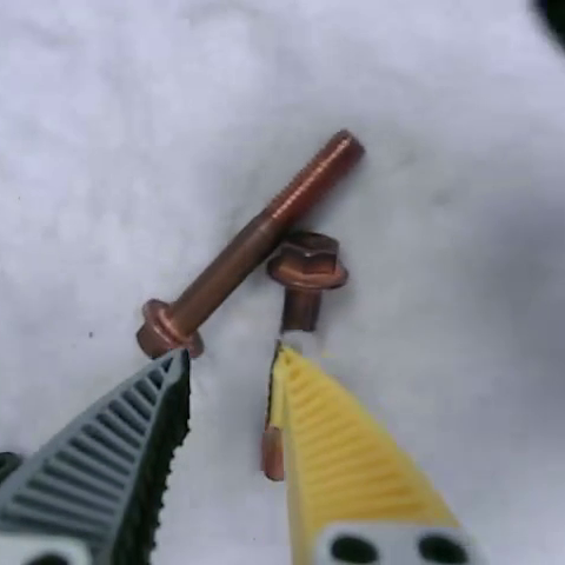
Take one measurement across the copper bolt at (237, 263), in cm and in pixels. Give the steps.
Actual size ≈ 7.7 cm
Endpoints: (148, 353), (358, 143)
Apparent size = √((358 - 148)² + (353 - 143)²) = 297 px
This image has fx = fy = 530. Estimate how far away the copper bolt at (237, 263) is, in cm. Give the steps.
Depth = focal length · actual size / apparent size = 530 · 7.7 / 297 = 13.7 cm
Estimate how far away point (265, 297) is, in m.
0.150
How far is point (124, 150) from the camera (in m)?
0.142
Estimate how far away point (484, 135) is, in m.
0.130
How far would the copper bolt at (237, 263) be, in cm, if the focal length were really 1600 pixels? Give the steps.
Depth = focal length · actual size / apparent size = 1600 · 7.7 / 297 = 41.5 cm
